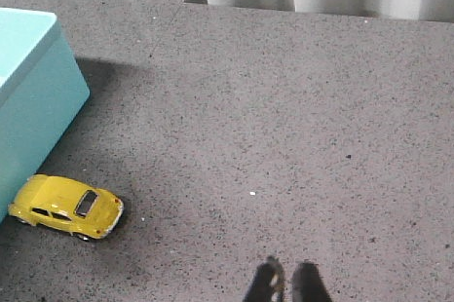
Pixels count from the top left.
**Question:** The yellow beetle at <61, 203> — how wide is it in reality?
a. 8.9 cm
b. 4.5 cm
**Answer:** b

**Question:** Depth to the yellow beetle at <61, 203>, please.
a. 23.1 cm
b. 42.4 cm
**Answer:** b

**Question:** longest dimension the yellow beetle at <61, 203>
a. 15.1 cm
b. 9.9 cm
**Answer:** b

